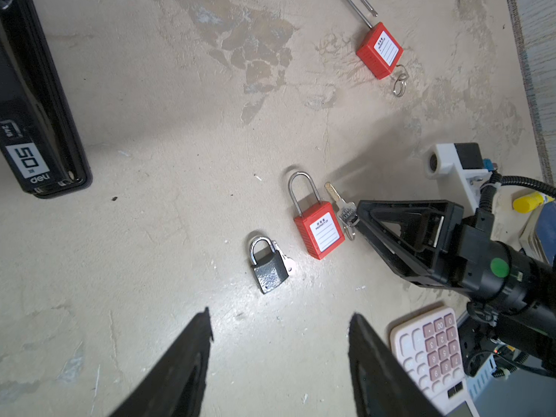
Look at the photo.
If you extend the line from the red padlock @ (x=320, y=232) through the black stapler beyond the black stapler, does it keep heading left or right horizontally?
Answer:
left
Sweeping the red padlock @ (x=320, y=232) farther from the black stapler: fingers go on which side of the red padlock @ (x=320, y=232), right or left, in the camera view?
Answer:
left
